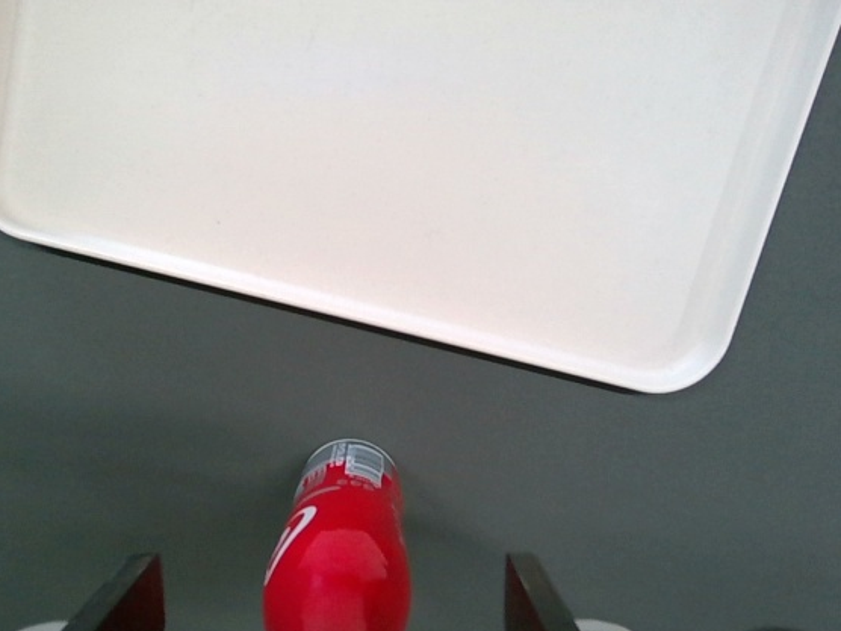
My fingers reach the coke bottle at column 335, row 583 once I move 0 mm right, 21 mm down and 29 mm forward.
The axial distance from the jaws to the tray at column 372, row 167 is 143 mm.
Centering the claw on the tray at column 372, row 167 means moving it 13 mm right and 131 mm up.
